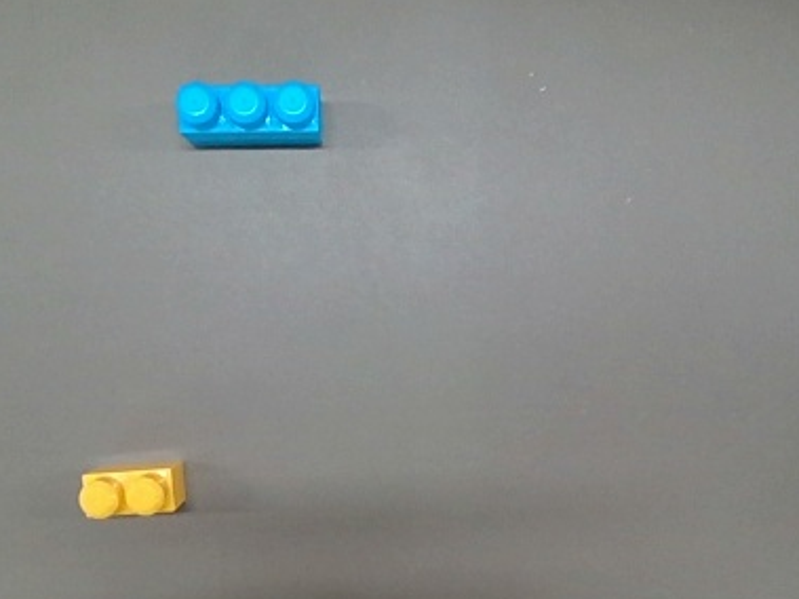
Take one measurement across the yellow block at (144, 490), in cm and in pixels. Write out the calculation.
Actual span ≈ 7.2 cm
Opposite edges: (78, 498), (185, 486)
Apparent span = √((185 − 78)² + (498 − 486)²) = 108 px
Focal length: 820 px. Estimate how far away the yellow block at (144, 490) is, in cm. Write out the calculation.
Distance from the camera = focal length × actual span / apparent span = 820 × 7.2 / 108 = 54.7 cm
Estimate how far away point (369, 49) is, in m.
0.578
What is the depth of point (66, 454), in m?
0.605
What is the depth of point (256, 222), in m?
0.590
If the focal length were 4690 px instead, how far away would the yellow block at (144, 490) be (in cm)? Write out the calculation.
Distance from the camera = focal length × actual span / apparent span = 4690 × 7.2 / 108 = 312.7 cm
